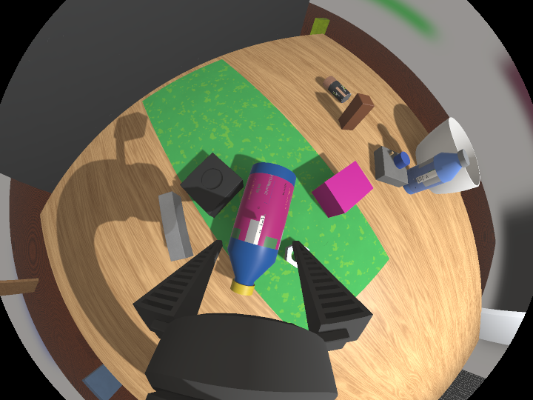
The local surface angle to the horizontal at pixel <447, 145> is 89°.
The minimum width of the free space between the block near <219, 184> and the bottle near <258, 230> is 6 millimeters.
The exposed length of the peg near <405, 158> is 23 millimeters.
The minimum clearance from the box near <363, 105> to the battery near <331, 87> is 45 millimeters.
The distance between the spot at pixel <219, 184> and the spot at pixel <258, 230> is 86 millimeters.
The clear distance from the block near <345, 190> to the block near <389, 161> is 67 millimeters.
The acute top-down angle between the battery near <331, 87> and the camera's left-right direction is 55°.
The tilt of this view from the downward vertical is 13°.
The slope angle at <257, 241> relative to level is 2°.
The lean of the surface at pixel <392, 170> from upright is 90°.
